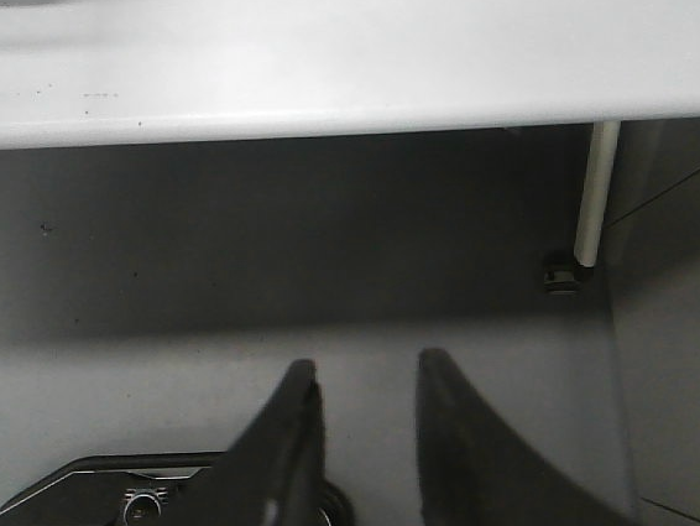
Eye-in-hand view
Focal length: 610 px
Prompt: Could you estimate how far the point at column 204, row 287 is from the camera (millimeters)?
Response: 1093 millimeters

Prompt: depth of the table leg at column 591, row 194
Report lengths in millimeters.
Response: 865 millimeters

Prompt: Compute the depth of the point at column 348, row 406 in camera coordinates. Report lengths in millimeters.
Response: 1056 millimeters

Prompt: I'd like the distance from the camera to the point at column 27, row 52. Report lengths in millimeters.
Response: 373 millimeters

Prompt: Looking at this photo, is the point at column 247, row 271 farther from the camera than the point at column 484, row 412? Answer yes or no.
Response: Yes

